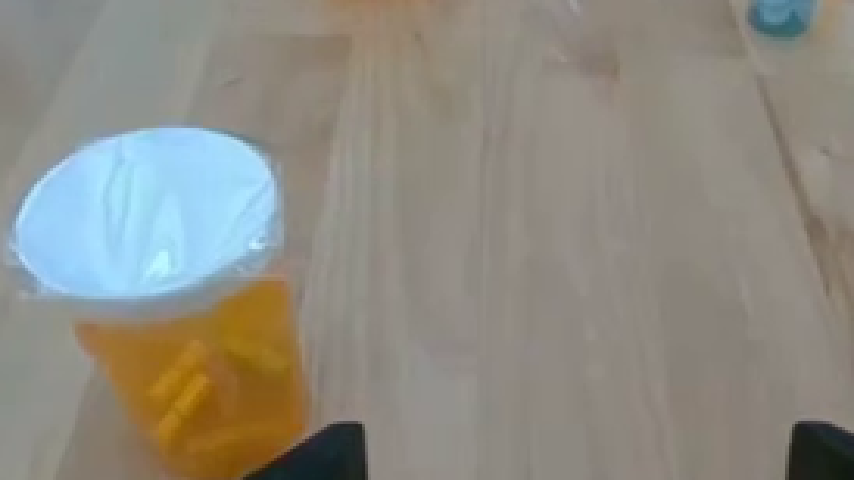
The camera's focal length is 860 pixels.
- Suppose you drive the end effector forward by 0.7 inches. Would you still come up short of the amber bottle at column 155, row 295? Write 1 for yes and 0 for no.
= 1
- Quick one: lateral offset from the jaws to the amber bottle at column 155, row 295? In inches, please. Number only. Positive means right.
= -2.6
